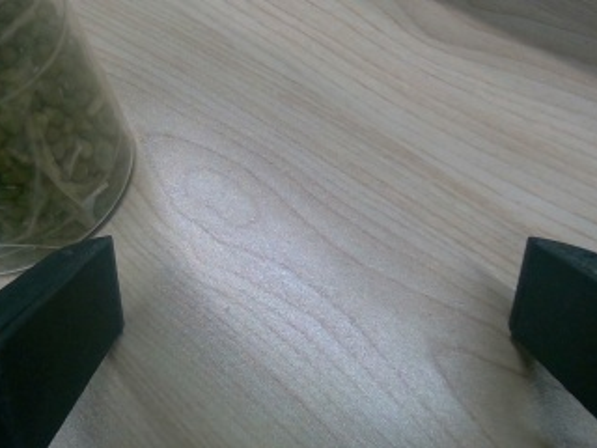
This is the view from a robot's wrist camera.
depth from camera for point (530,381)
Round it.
11cm

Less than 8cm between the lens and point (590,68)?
no

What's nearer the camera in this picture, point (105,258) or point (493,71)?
point (105,258)

